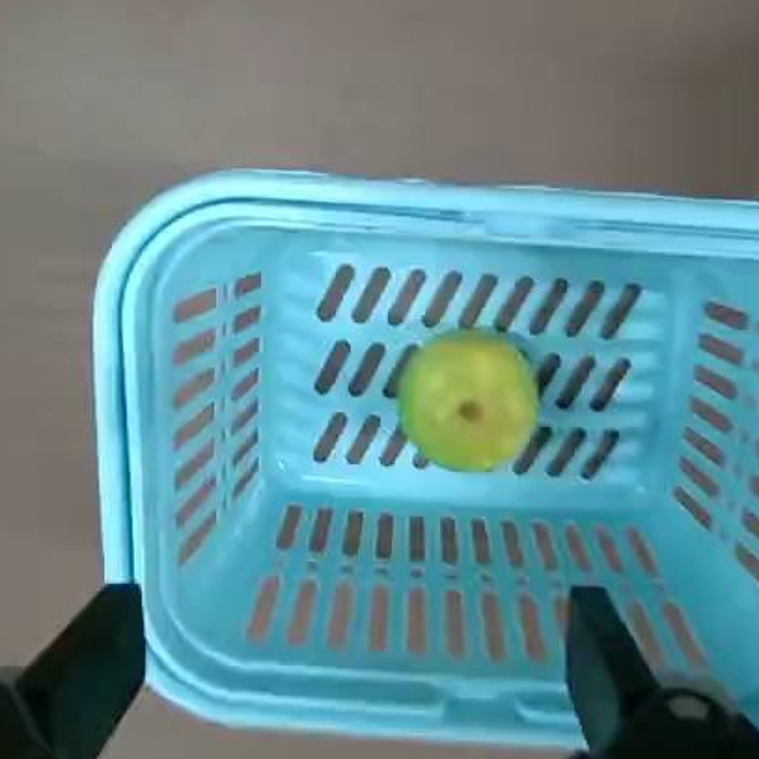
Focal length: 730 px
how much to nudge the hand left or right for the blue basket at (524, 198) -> Right: 5.2cm.
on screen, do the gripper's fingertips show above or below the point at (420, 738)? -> Above.
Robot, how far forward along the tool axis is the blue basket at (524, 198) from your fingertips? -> About 12.1cm.
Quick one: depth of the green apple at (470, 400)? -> About 39.1cm.
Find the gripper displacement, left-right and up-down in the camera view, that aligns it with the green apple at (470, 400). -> Right: 4.3cm, then up: 0.1cm.
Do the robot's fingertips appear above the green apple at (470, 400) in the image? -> No.
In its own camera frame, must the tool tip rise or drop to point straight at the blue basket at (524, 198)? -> Up.
